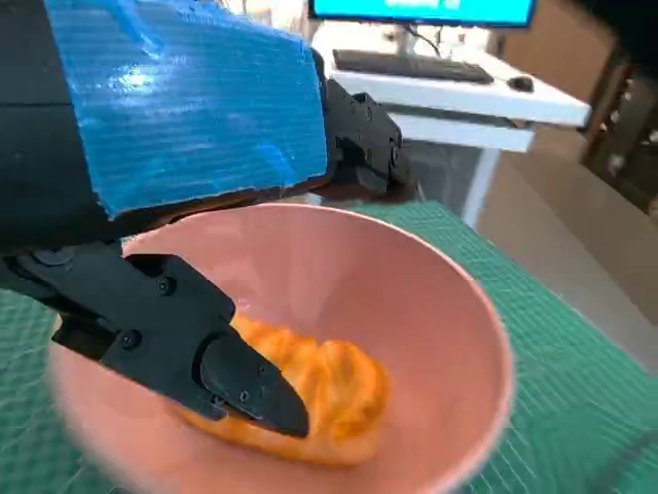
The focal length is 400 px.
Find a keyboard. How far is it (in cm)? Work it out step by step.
Pixel: (411, 67)
Edge pixels: (334, 59), (486, 72)
Apparent span = √((486 - 334)² + (72 - 59)²) = 153 px
Actual span ≈ 39.8 cm
Depth = focal length × actual span / apparent span = 400 × 39.8 / 153 = 104.1 cm
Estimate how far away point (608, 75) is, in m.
2.490
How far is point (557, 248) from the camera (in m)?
1.792
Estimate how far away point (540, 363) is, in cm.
29.5
